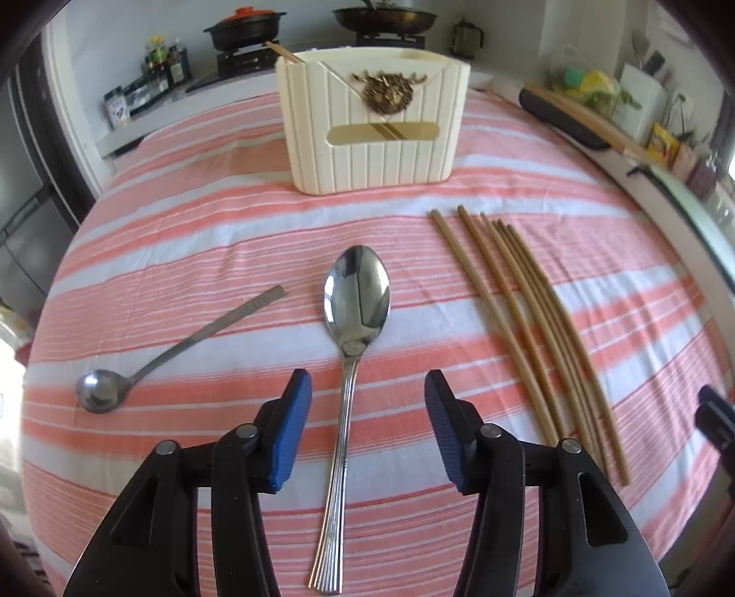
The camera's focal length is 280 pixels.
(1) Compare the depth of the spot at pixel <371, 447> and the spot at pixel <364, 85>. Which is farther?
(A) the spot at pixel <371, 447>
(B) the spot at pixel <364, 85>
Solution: (B)
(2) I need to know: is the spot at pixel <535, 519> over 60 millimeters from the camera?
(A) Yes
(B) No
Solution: (A)
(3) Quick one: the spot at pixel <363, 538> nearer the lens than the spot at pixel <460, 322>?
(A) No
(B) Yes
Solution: (B)
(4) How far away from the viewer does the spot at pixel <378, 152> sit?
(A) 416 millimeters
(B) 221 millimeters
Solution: (B)
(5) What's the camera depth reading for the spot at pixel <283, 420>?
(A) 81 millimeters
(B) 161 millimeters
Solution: (A)
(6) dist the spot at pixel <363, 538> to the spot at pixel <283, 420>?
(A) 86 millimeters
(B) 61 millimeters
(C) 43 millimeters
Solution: (A)
